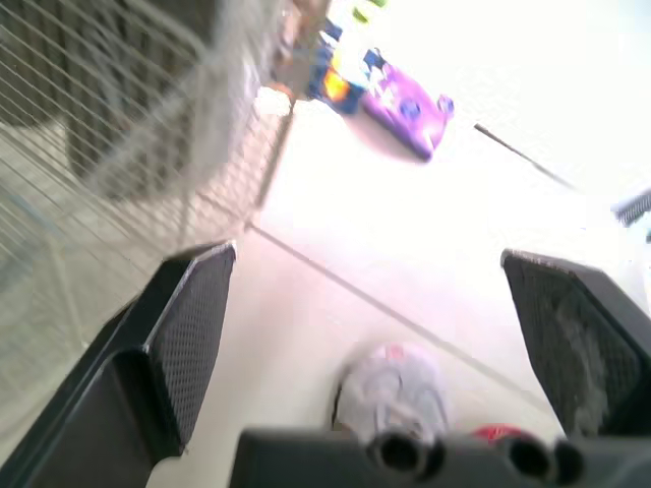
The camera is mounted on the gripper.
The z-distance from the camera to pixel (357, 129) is 21.4 in.
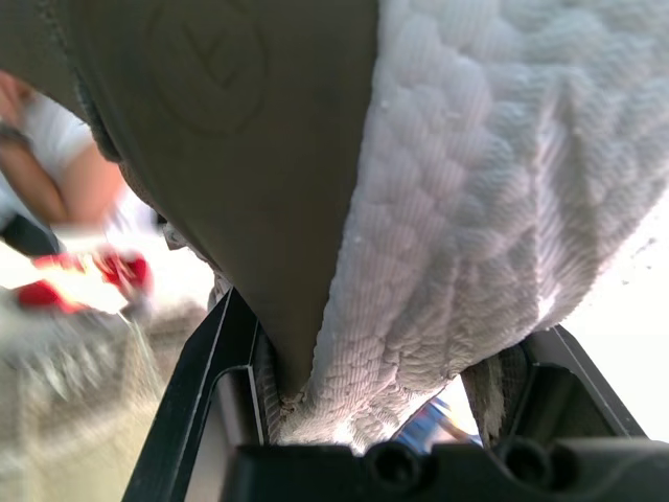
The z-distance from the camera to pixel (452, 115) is 2.3 in.
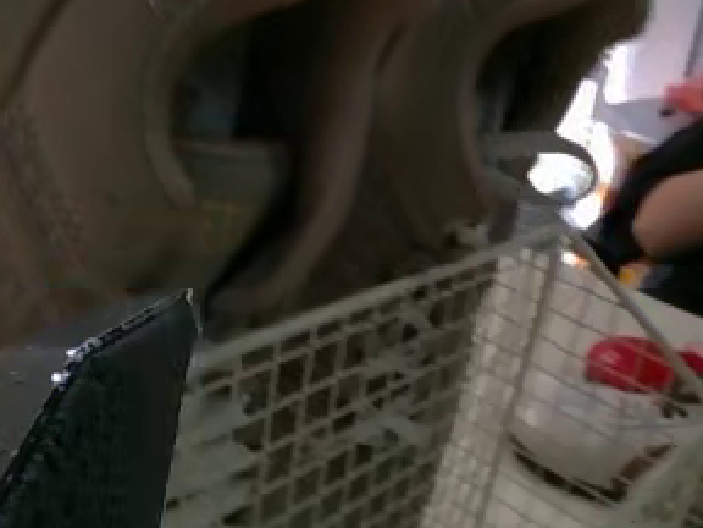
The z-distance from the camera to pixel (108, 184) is 6.9 in.
